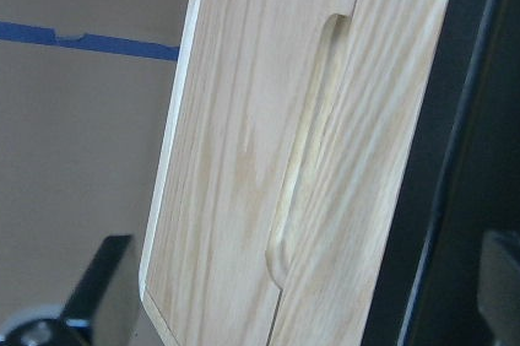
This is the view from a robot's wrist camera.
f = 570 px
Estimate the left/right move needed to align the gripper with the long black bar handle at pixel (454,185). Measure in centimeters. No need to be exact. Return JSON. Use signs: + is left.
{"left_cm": -3}
